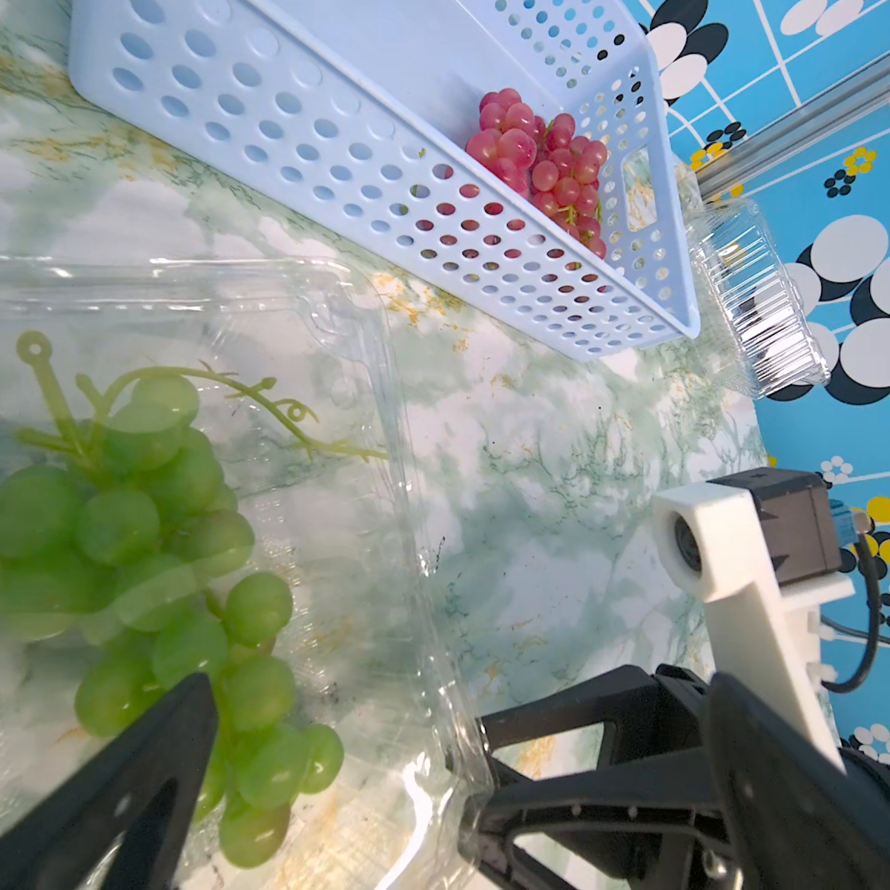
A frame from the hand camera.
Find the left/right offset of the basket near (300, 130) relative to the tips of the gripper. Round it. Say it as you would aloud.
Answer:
Two inches left
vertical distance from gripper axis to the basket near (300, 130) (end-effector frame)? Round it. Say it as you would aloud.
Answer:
Four inches up
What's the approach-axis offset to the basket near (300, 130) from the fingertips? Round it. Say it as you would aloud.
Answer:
Six inches
